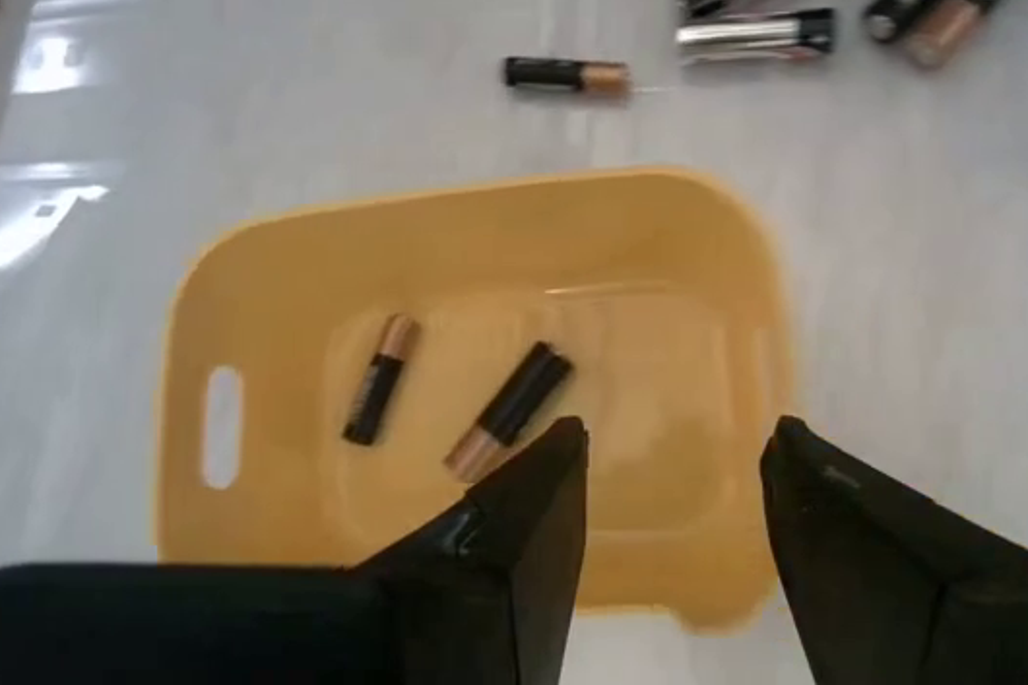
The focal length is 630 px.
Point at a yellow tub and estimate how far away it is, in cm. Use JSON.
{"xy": [264, 299], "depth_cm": 17.7}
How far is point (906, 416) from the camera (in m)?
0.182
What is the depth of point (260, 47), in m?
0.247
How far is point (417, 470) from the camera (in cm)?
20.1
